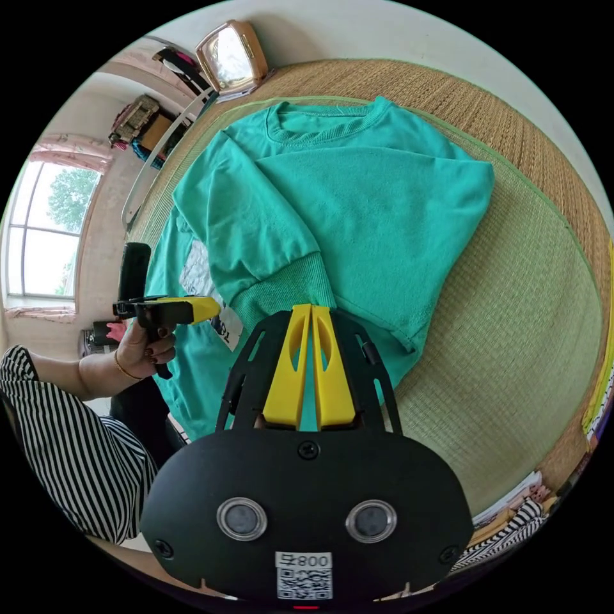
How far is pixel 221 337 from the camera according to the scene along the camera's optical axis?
0.266 m

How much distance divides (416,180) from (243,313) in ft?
0.883

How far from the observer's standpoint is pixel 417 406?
15.8cm

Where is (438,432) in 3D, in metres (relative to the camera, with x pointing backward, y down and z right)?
(-0.142, 0.137, 0.150)

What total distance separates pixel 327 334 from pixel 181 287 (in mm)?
370

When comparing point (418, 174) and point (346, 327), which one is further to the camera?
point (418, 174)

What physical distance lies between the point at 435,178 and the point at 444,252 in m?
0.098

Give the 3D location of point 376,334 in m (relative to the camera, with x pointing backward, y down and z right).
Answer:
(-0.175, 0.023, 0.072)

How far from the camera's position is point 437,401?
149 mm

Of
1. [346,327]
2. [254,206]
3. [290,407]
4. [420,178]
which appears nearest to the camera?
[290,407]

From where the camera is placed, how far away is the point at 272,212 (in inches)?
8.48

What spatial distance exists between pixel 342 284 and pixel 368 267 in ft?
0.110

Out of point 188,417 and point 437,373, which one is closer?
point 437,373

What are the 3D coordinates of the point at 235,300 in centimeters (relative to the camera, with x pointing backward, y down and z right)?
(-22.8, -1.4, -9.4)

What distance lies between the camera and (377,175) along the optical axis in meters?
0.173

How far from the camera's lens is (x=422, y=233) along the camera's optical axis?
0.155 m

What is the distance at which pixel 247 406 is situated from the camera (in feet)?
0.200

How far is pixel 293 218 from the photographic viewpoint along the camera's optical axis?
0.200 metres

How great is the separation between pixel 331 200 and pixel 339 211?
20mm

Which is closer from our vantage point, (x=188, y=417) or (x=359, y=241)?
(x=359, y=241)

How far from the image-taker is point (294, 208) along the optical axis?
21.3 cm

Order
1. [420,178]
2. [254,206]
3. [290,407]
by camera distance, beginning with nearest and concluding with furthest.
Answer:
[290,407] → [420,178] → [254,206]

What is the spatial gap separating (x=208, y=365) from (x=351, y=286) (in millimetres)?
267
